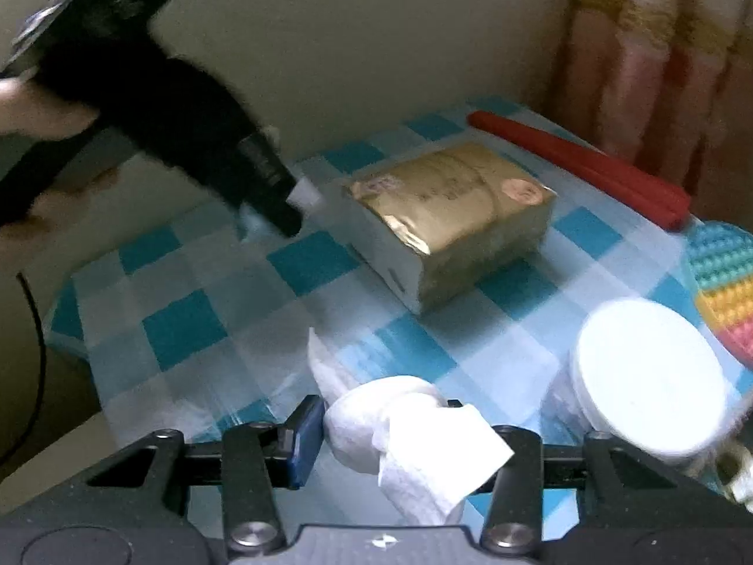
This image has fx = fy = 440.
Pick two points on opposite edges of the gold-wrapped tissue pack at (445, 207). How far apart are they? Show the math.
Real span: about 10.5 cm
Edges: (416, 156), (484, 274)
Span in the image = sqrt((484 - 416)^2 + (274 - 156)^2) = 136 px
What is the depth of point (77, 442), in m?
0.328
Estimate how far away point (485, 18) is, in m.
0.443
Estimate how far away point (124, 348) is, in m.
0.282
